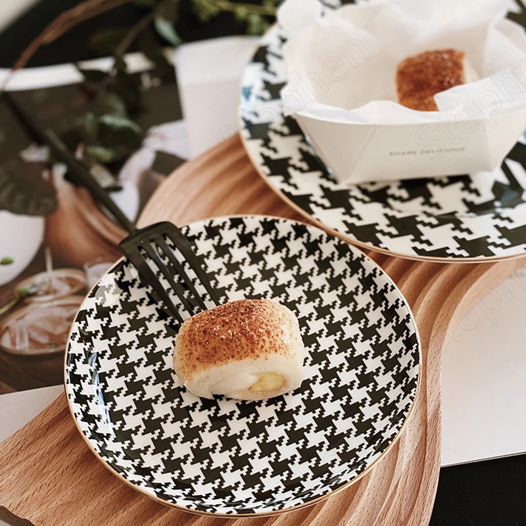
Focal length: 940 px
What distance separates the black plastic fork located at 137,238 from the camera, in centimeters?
45.6

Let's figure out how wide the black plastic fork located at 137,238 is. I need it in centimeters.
2.6

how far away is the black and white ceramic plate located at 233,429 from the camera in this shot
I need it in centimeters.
40.8

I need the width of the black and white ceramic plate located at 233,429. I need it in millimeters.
156

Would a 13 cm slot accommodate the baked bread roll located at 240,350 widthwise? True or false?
True

